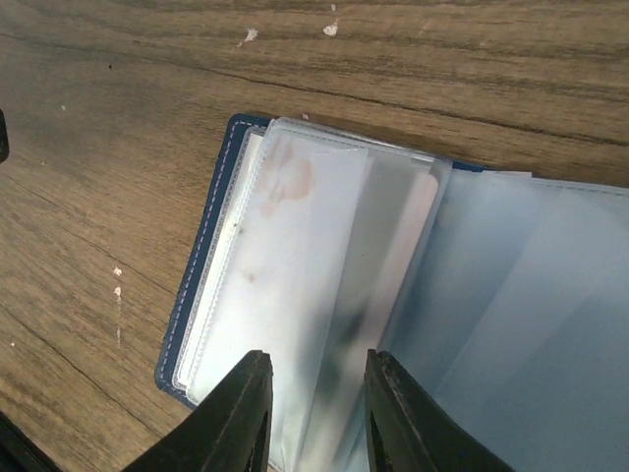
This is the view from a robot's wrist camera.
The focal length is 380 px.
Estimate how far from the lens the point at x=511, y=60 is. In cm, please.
10.4
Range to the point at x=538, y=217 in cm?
9.2
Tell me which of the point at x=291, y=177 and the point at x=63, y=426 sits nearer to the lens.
point at x=291, y=177
